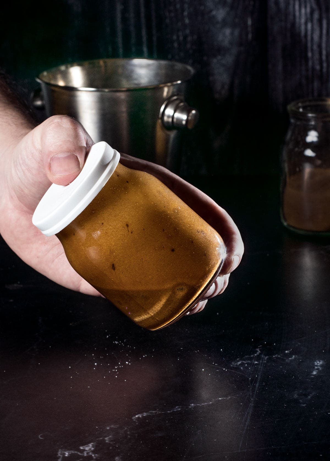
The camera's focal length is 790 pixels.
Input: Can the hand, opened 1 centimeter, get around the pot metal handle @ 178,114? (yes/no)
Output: no
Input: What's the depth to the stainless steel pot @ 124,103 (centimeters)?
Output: 64.0 centimeters
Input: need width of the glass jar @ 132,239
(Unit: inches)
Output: 2.7 inches
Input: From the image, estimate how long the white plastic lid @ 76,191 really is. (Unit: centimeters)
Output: 6.0 centimeters
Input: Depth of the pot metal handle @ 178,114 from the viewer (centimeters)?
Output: 65.4 centimeters
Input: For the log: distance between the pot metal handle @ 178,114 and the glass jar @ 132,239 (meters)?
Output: 0.240 meters
